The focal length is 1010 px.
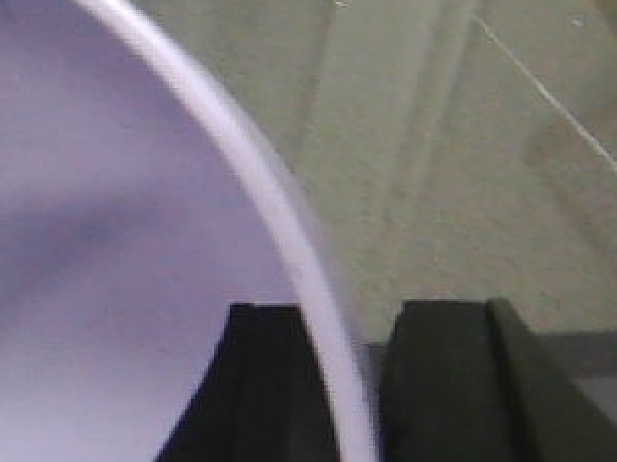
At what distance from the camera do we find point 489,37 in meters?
1.057

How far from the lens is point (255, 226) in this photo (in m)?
0.135

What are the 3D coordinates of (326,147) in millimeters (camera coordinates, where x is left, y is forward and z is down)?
(-15, 810, -67)

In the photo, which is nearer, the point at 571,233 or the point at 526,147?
the point at 571,233

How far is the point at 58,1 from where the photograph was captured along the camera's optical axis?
0.124 m

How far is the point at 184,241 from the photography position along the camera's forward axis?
0.147 m

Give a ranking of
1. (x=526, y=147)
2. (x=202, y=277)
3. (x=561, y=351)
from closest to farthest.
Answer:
1. (x=202, y=277)
2. (x=561, y=351)
3. (x=526, y=147)

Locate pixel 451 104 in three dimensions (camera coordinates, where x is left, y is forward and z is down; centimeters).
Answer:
(-13.1, 91.1, -11.5)

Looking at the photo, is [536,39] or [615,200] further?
[536,39]

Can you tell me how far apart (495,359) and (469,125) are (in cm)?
80.0

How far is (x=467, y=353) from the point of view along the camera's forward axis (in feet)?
0.351

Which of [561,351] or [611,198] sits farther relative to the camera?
[611,198]

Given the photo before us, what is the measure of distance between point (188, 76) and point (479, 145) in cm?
78.1

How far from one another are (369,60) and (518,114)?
15.3 centimetres

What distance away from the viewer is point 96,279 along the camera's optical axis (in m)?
0.158

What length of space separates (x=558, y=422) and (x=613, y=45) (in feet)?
3.544

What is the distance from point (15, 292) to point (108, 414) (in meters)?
0.024

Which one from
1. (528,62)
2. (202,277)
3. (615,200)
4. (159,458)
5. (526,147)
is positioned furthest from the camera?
(528,62)

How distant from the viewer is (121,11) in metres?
0.101

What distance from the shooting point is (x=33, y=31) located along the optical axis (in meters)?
0.131

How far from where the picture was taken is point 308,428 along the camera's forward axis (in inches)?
3.62

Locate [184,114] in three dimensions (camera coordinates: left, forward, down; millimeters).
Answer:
(16, 132, -15)

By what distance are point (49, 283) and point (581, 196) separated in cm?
70.8
